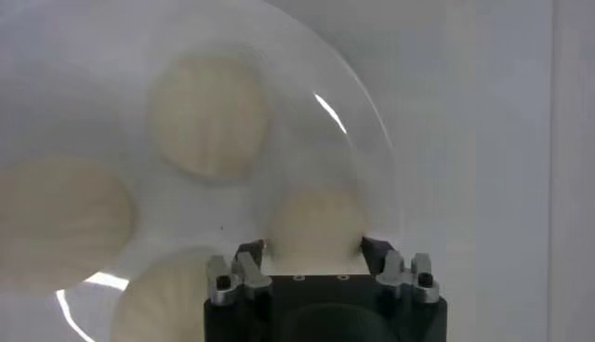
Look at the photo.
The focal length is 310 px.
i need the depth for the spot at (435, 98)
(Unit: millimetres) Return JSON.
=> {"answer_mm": 288}
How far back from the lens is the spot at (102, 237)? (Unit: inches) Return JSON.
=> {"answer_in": 8.2}
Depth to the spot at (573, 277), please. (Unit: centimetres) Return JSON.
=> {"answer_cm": 34.6}
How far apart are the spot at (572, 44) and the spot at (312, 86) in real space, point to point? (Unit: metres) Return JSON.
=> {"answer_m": 0.314}
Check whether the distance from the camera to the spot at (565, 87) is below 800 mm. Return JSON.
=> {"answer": true}
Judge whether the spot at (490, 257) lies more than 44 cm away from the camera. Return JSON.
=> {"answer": false}
